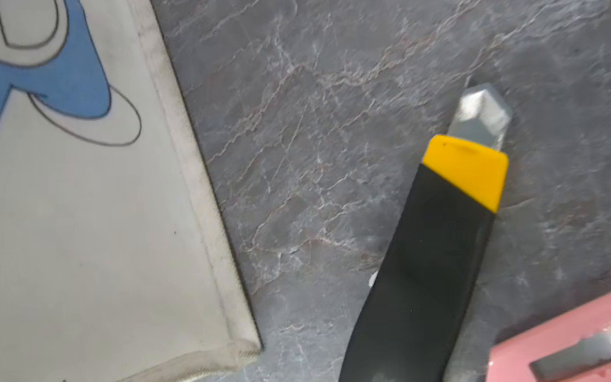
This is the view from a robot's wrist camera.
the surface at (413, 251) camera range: 137 mm
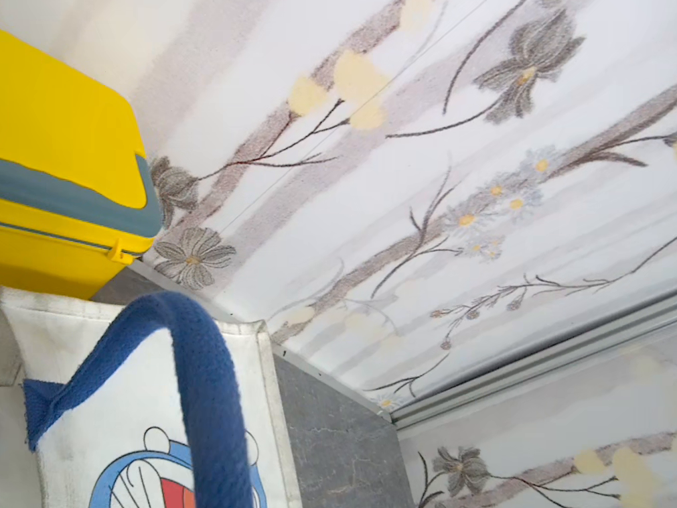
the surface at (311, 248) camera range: 621 mm
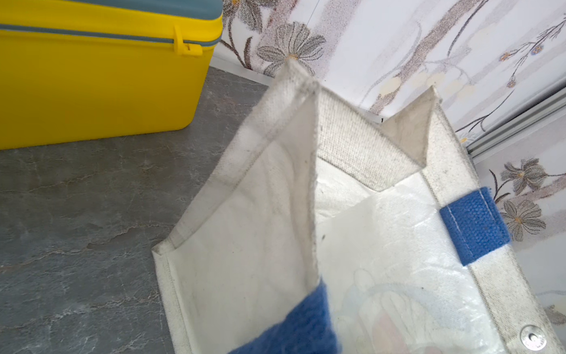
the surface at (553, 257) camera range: 520 mm
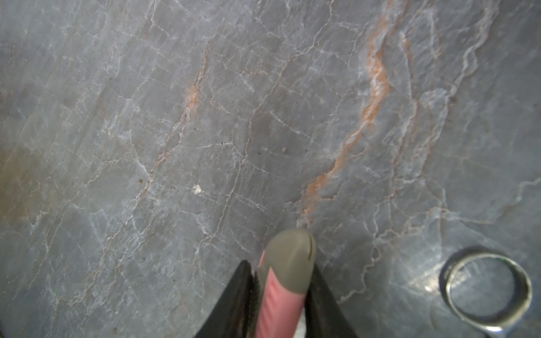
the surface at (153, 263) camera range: 133 mm
